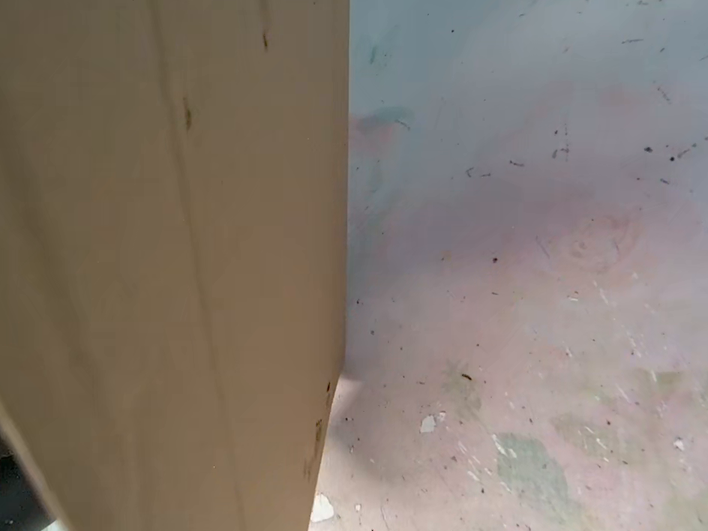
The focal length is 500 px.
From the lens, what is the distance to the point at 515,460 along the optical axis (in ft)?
0.978

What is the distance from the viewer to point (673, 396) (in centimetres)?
27.0

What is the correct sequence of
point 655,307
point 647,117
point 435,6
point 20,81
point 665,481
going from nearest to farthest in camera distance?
point 20,81 → point 665,481 → point 655,307 → point 647,117 → point 435,6

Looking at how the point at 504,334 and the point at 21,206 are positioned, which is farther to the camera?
the point at 504,334

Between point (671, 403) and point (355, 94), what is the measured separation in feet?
1.021

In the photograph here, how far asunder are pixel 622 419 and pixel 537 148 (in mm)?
161

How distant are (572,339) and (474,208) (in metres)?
0.102

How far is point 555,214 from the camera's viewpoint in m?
0.327

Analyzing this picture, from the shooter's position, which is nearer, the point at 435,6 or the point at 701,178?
the point at 701,178

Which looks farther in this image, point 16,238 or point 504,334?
point 504,334

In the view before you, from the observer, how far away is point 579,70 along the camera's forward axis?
346mm

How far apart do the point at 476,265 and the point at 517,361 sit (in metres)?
0.065

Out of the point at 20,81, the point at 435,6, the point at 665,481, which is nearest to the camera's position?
the point at 20,81

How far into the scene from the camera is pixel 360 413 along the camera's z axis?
0.360 metres

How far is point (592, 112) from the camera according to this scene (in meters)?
0.334

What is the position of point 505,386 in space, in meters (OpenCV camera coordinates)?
(0.089, 0.070, 0.313)

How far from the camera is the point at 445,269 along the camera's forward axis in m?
0.356

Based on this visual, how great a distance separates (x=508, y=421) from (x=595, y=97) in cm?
19.0

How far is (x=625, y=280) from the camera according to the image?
0.296 metres

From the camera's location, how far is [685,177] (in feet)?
0.972

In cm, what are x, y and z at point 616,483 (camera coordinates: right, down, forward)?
(13.2, 10.6, 27.0)

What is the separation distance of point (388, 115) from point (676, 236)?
0.215 m

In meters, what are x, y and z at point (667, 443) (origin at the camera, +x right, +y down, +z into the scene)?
(0.153, 0.084, 0.265)
